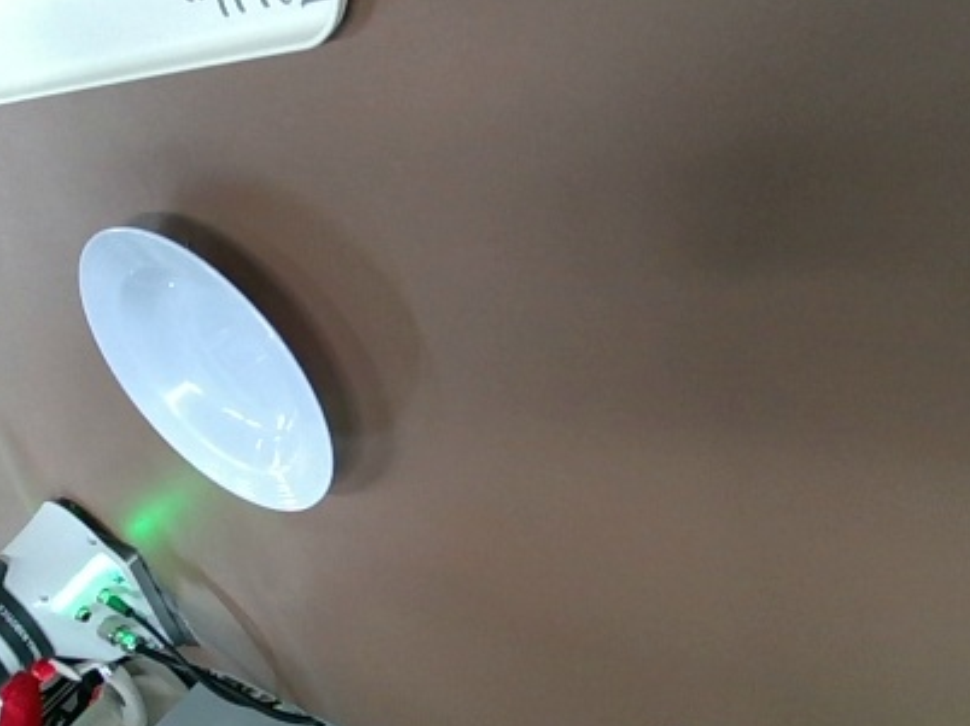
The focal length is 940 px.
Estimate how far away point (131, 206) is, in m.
0.594
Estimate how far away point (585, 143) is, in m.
0.361
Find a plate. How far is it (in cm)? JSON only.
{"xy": [191, 348], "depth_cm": 64.8}
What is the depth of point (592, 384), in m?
0.441
